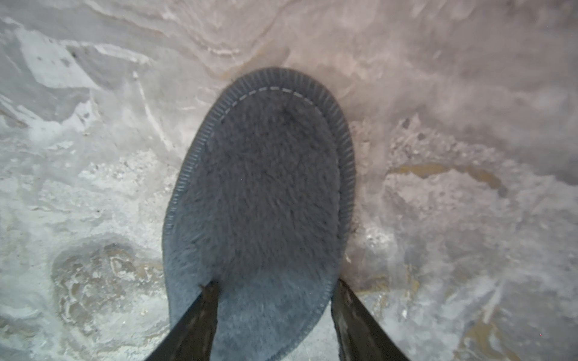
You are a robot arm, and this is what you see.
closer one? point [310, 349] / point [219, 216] point [219, 216]
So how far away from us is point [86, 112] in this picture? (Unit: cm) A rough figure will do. 9cm
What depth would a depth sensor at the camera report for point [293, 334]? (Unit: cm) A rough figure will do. 10cm
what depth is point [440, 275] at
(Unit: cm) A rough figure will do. 9cm
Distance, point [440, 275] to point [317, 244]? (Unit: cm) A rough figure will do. 6cm
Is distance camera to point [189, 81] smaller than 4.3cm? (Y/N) N
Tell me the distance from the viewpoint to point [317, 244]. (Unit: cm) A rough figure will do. 8cm
